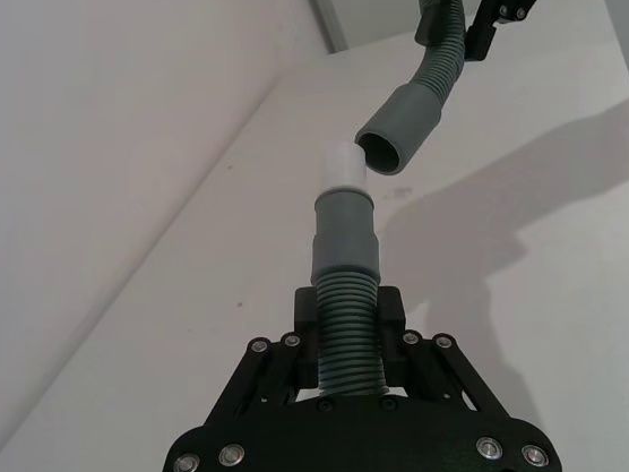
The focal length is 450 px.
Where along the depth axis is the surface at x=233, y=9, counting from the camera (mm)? Roughly 607 mm.
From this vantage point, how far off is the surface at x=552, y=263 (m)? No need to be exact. Roughly 0.26 m.
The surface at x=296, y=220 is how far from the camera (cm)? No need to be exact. Roughly 39 cm.
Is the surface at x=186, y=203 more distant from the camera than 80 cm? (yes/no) No.
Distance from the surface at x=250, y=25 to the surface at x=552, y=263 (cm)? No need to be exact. Roughly 55 cm.
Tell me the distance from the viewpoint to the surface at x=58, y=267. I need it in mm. Roughly 386 mm.
